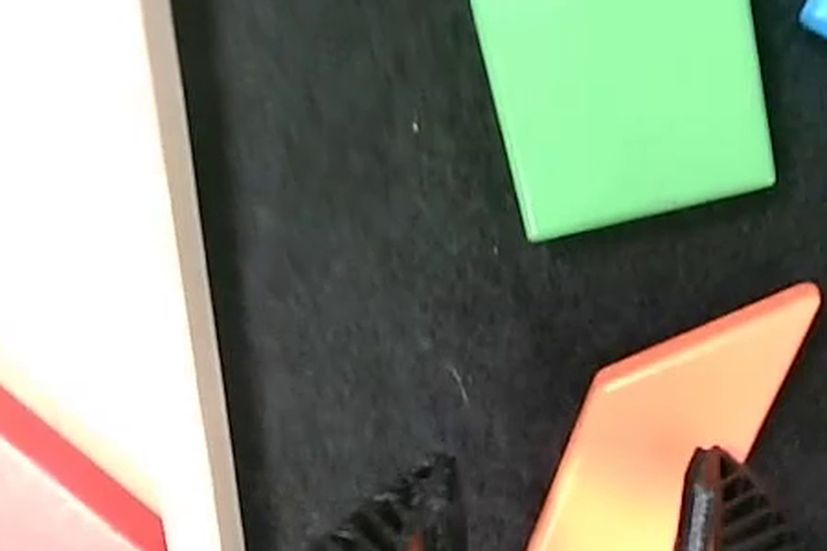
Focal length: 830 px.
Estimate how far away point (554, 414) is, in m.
0.136
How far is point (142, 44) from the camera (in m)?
0.117
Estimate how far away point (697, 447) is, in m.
0.127
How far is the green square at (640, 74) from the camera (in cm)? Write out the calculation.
Actual size ≈ 3.5 cm
Edges: (497, 108), (755, 47)
Apparent size = √((755 - 497)² + (108 - 47)²) = 265 px
Distance from the camera = focal length · actual size / apparent size = 830 · 3.5 / 265 = 11.0 cm
